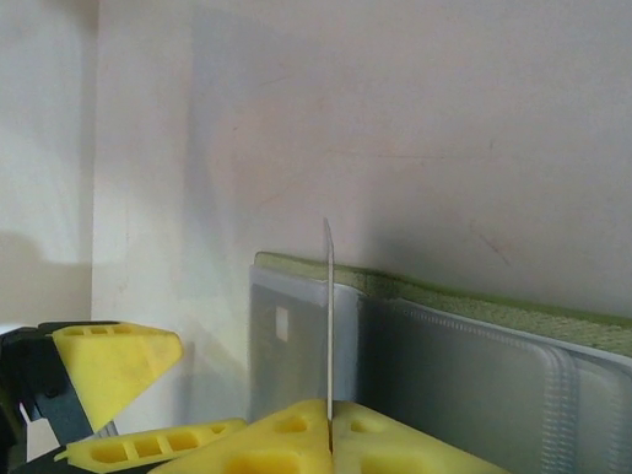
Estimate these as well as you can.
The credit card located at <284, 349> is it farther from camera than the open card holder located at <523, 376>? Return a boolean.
True

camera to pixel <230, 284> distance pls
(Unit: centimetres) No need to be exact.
22 cm, roughly.

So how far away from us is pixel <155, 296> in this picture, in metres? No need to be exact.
0.34 m.

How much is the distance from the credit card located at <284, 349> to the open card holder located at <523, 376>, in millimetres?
Around 95 mm, point to point.

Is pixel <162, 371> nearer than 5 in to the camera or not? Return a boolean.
False

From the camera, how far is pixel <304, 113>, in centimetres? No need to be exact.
Roughly 17 cm from the viewpoint.

